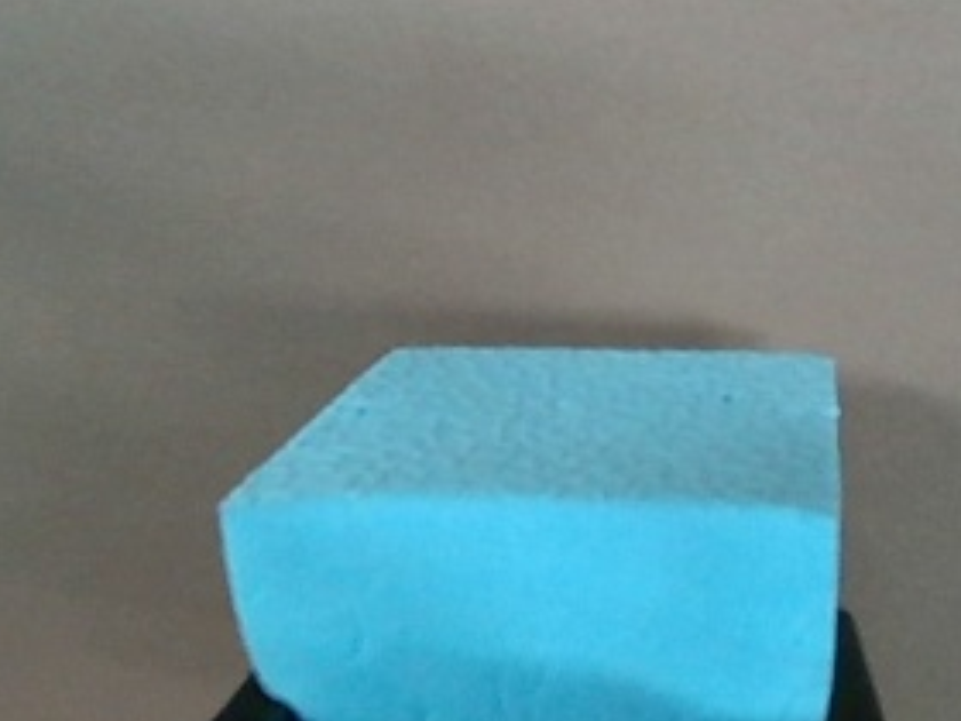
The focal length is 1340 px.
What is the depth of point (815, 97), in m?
0.19
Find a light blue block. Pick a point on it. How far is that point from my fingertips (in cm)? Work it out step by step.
Where the fingertips would meet: pixel (572, 717), depth: about 16.4 cm
Light blue block: pixel (533, 575), depth: about 12.3 cm
Forward = object depth - fingertip depth = 12.3 - 16.4 = -4.1 cm
Right of the fingertips: about -0.1 cm
Down from the fingertips: about -2.9 cm
Distance = sqrt(forward^2 + right^2 + down^2) = sqrt((-4.1)^2 + (-0.1)^2 + (-2.9)^2) = 5.0 cm
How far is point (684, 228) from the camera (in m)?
0.20
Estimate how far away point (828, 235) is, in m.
0.20
